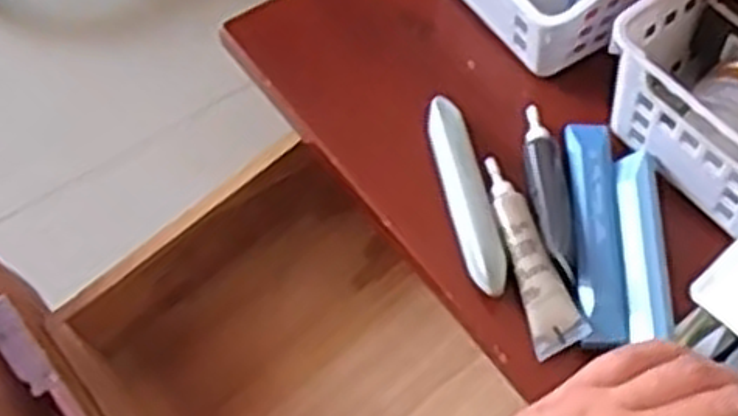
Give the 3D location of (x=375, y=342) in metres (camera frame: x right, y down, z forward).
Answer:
(0.004, 0.082, 0.634)

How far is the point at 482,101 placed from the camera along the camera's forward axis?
571 mm

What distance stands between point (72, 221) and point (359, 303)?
625mm

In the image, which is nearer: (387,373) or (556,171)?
(556,171)

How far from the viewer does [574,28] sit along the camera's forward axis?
54.4cm

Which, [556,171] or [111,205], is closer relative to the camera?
[556,171]

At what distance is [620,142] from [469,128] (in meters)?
0.080

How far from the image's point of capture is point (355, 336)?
638mm

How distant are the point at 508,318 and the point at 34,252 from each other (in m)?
0.802

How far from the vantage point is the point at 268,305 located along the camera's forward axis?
65.0 centimetres

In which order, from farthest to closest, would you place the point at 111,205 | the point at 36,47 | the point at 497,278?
the point at 36,47
the point at 111,205
the point at 497,278

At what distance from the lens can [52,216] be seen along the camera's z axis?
117.3cm

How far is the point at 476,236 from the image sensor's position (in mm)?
515

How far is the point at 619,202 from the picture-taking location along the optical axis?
1.713ft

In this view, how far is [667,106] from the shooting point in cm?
50.8

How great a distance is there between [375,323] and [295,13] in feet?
0.637

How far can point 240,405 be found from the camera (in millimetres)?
624

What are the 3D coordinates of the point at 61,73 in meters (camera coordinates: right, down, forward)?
(-0.433, -0.189, 1.471)

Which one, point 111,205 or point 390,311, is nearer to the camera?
point 390,311

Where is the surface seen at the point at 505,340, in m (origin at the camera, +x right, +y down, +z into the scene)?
(0.066, 0.064, 0.498)

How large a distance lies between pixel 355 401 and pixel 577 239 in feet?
0.606

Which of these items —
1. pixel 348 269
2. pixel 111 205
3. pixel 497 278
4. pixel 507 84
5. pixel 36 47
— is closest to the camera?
pixel 497 278

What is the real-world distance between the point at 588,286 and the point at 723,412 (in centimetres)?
13.1
